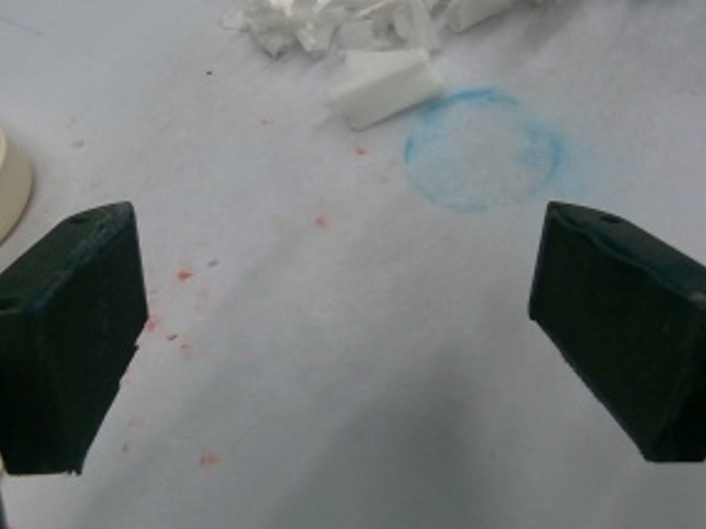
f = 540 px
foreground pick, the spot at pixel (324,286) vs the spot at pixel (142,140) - the spot at pixel (324,286)
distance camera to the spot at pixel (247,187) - 180 millimetres
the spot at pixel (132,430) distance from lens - 142 millimetres
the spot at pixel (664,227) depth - 143 millimetres
